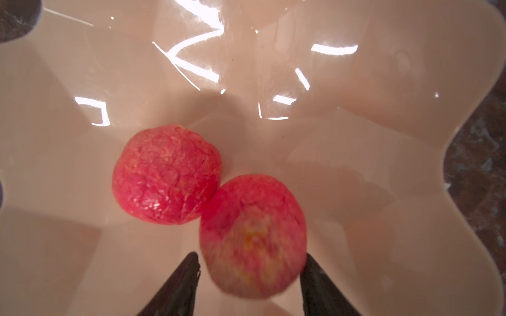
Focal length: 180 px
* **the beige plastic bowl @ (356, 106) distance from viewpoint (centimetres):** 9.7
